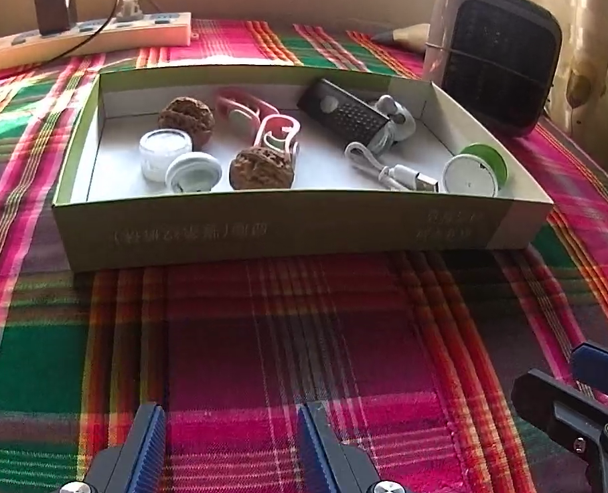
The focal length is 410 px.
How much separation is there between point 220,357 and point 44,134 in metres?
0.205

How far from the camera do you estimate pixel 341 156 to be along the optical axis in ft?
0.807

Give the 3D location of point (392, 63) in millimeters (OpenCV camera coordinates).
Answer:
(111, -218, 451)

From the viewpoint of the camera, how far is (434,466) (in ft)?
0.395

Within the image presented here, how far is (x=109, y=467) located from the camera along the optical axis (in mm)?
74

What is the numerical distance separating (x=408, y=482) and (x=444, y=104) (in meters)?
0.256

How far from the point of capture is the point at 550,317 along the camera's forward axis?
0.185 m

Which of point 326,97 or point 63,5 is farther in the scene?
point 63,5

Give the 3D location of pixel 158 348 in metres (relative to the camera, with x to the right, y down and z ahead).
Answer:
(-0.051, 0.035, 0.135)

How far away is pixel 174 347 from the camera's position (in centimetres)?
13.6

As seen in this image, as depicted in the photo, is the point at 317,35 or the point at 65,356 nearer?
the point at 65,356

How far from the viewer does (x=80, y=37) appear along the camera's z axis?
350mm

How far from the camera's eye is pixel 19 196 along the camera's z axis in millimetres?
181

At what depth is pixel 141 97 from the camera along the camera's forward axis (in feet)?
0.797

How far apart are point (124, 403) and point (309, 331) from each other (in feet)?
0.234

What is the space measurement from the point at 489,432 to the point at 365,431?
0.051 meters

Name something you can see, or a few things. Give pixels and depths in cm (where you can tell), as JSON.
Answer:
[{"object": "shallow green box", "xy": [296, 229], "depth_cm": 16.4}, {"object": "small jar", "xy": [166, 148], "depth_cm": 19.3}, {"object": "white USB cable", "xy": [390, 172]}, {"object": "power strip", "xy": [82, 45], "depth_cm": 34.6}]

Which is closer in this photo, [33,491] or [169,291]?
[33,491]
